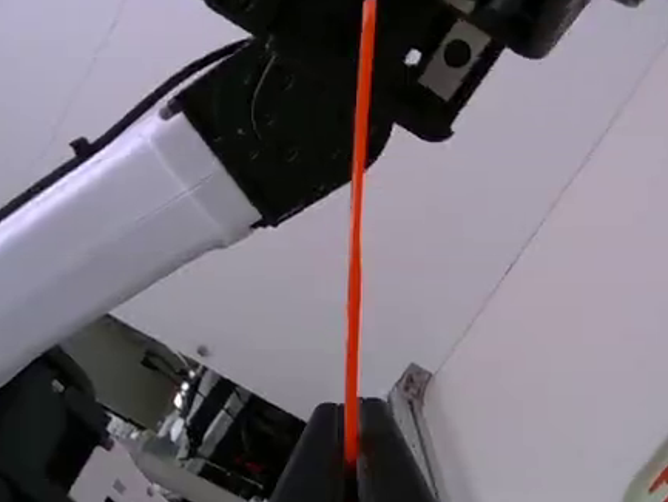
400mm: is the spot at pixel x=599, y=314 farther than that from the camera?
Yes.
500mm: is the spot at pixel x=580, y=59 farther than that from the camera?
Yes.
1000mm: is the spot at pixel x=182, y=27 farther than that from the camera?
No.
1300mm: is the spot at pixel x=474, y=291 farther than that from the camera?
No.
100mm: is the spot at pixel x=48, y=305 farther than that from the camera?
Yes.
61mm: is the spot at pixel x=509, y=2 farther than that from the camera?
Yes.
